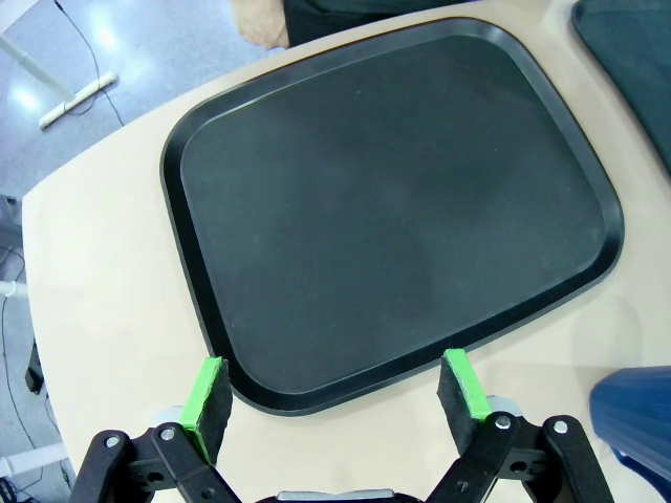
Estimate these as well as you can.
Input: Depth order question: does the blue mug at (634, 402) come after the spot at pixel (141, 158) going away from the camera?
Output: no
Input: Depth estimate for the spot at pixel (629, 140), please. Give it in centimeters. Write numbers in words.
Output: twenty-seven centimetres
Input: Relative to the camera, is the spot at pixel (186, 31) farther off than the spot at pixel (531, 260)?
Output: yes
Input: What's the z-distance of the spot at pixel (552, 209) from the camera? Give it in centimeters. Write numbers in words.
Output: twenty-six centimetres
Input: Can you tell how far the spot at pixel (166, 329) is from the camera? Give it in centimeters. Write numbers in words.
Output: twenty-eight centimetres
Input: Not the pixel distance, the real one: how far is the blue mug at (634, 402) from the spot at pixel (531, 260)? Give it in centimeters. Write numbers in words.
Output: thirteen centimetres
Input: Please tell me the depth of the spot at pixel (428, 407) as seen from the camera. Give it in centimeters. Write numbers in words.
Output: twenty-five centimetres
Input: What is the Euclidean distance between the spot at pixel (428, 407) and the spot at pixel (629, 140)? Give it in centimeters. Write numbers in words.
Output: thirty-one centimetres
